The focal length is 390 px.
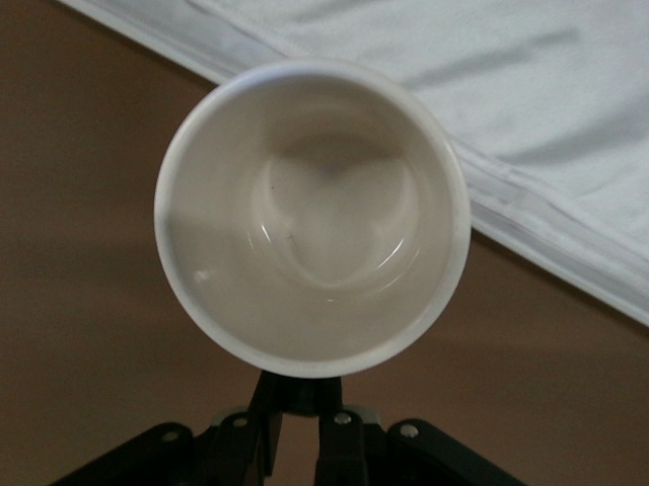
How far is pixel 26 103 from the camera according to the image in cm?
27.8

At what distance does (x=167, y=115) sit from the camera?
26.9cm

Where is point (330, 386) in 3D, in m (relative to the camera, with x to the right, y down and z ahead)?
(0.001, 0.051, 0.142)

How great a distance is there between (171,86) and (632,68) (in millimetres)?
304

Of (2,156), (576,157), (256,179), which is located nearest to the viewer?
(256,179)

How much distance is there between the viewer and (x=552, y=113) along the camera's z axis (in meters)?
0.260

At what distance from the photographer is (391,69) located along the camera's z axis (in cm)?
26.3

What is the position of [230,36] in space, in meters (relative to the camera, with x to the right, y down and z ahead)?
(-0.065, -0.141, 0.264)

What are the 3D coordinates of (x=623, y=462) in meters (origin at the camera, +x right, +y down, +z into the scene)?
(0.217, 0.160, 0.286)

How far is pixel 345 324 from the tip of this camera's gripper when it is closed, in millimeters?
32

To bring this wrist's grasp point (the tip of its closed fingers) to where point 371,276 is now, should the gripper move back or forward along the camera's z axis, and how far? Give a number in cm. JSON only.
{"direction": "forward", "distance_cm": 3.6}

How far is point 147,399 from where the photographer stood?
317 mm

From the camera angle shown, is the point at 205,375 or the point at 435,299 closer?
the point at 435,299

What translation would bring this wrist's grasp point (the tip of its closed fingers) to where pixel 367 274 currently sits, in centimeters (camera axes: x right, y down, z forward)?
(3.2, -4.4, 3.7)

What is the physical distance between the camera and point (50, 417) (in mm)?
327

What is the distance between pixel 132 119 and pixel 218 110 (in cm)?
17.5

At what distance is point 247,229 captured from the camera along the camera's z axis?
0.191 metres

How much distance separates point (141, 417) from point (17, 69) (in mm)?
277

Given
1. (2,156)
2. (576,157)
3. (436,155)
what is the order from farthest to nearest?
(2,156)
(576,157)
(436,155)

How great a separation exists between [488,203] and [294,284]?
152 millimetres

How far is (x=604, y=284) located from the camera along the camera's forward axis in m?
0.268

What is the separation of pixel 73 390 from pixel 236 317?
0.262m

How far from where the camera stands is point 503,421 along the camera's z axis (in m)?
0.290

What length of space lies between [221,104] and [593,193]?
25.3 centimetres

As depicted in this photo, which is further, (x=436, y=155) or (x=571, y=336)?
(x=571, y=336)

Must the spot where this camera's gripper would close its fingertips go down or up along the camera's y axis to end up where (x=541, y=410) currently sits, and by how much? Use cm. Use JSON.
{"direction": "down", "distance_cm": 6.3}

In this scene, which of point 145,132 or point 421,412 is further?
point 421,412
